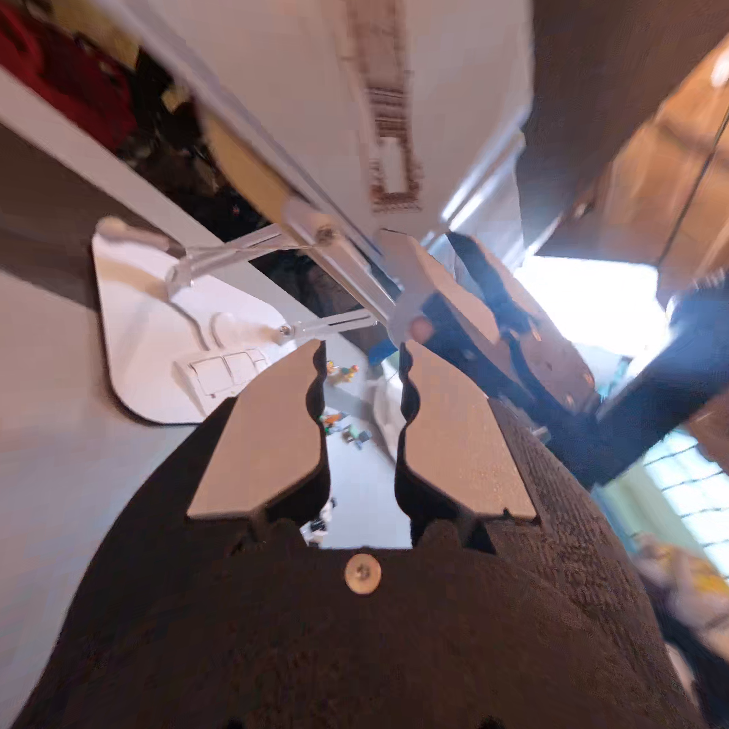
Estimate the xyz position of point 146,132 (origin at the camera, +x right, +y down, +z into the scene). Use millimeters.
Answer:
(-1049, -1119, 1474)

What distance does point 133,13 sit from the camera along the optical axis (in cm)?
7.9

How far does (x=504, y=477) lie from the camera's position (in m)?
0.07

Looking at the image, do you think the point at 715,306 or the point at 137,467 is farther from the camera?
the point at 137,467

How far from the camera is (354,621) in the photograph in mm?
45

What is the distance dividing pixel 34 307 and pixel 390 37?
22.5cm

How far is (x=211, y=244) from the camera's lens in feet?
1.21

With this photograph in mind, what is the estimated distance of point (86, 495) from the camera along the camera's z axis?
15.2 cm

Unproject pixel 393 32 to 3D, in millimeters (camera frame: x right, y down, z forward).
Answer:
(11, -124, 115)

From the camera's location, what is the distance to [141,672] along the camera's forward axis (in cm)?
4.0

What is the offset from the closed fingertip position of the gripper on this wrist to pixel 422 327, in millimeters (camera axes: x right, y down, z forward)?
(33, -12, 32)

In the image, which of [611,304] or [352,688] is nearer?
[352,688]

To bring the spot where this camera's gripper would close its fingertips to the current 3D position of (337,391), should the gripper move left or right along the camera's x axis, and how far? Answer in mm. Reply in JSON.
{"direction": "left", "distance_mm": 41}

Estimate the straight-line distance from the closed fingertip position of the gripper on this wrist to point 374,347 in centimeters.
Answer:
58.2

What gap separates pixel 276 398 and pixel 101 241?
24.2cm

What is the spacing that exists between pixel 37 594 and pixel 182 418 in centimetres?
10.7

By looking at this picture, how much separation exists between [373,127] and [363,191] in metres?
0.03

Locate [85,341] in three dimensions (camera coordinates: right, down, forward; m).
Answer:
(-0.172, -0.014, 0.188)

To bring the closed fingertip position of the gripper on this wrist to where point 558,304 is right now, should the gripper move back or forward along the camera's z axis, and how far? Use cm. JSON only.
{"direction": "forward", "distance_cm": 49.1}

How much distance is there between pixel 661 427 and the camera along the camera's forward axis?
0.13 metres

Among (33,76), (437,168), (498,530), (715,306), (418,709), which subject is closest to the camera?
(418,709)

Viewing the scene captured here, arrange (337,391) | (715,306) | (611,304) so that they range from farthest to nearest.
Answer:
(611,304) → (337,391) → (715,306)

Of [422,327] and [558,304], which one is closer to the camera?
[422,327]

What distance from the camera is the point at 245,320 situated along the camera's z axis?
0.33m

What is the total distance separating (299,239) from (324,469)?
0.12 metres

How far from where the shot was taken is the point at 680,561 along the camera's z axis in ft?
2.67

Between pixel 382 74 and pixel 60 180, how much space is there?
0.864 ft
